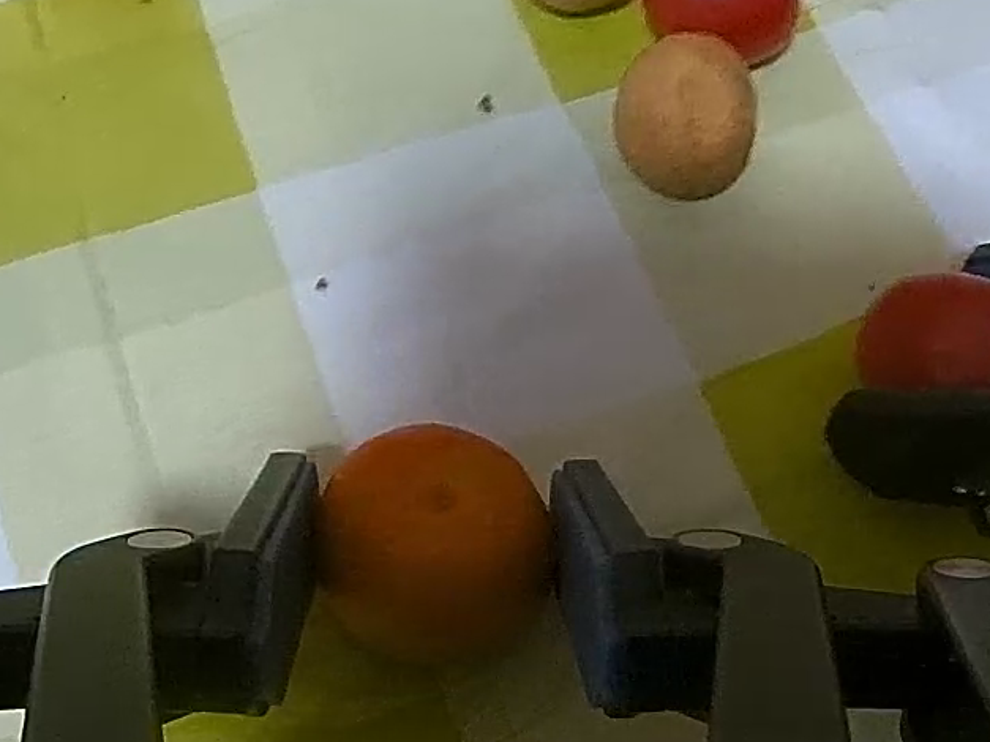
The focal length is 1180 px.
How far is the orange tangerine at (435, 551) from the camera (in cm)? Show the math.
Real size: about 3.0 cm
Edge pixels: (435, 423), (435, 662)
Apparent size = 662 - 423 = 239 px
Distance from the camera = focal length * real size / apparent size = 1180 * 3.0 / 239 = 14.8 cm
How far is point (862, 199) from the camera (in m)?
0.206
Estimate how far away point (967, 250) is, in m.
0.202
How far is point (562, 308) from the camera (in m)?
0.194
